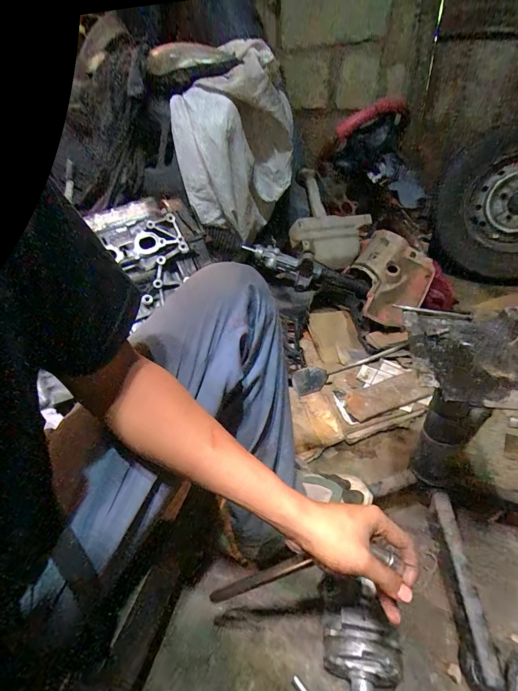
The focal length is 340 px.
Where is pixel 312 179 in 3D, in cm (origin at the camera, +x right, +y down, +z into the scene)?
(17.2, -53.6, 110.3)

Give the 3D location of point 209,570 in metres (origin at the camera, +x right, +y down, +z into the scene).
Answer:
(-0.093, 0.426, 0.646)

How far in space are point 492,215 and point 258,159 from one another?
0.85 metres

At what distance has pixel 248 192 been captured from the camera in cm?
104.4

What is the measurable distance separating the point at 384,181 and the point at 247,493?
105.9 centimetres

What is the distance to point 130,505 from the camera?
0.38 metres

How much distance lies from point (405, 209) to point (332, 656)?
1.14m

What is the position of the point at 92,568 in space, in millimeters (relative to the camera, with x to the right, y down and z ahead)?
(-169, 226, 345)

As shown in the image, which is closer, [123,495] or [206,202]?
[123,495]

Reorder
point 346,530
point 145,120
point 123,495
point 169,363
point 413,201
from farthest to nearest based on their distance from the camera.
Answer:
point 413,201 → point 145,120 → point 169,363 → point 123,495 → point 346,530

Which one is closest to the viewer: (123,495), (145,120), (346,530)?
(346,530)

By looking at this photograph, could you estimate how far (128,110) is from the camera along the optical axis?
0.92 metres

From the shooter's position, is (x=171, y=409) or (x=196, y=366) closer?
(x=171, y=409)

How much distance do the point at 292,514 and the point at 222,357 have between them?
0.631 ft

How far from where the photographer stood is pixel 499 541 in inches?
25.69

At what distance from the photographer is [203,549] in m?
0.66

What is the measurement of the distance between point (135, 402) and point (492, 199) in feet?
4.45

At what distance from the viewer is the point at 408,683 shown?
523 millimetres

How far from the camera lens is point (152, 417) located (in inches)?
14.30

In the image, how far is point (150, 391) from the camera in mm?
368

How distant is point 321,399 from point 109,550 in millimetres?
645

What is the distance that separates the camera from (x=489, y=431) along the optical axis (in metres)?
0.81
